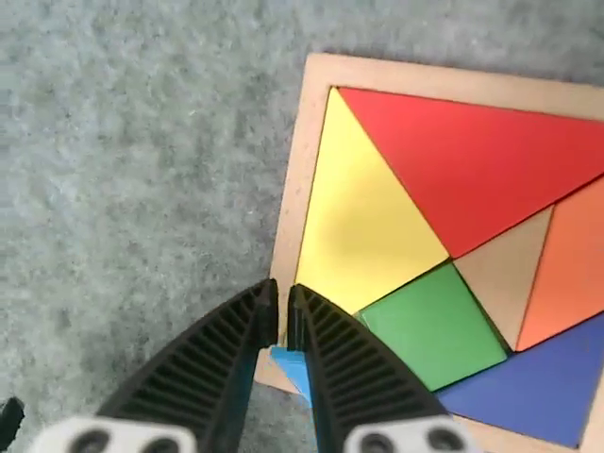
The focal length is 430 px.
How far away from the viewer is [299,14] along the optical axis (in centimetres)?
16.2

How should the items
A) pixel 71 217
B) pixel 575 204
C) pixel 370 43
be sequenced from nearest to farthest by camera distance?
pixel 575 204 < pixel 370 43 < pixel 71 217

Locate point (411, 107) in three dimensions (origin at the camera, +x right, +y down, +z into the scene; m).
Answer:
(0.039, -0.039, 0.147)

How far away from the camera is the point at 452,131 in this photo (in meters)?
0.143

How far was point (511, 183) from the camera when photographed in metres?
0.139

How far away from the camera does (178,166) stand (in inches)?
7.30

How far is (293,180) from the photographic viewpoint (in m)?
0.163

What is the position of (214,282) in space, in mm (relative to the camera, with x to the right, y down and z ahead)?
(-36, 26, 185)

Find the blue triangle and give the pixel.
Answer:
(291, 366)

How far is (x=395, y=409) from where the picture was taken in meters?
0.081

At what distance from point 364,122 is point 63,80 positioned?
0.145 m

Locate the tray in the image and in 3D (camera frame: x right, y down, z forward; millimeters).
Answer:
[293,170], at (-1, -20, 163)

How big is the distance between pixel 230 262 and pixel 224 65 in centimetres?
8.1

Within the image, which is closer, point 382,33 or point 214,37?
point 382,33

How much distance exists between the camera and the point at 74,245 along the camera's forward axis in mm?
209

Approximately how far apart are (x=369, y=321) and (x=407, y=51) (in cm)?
9.7

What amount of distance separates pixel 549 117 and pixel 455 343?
0.080 m

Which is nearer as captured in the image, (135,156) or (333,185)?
(333,185)

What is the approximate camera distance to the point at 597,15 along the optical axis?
13.1 cm
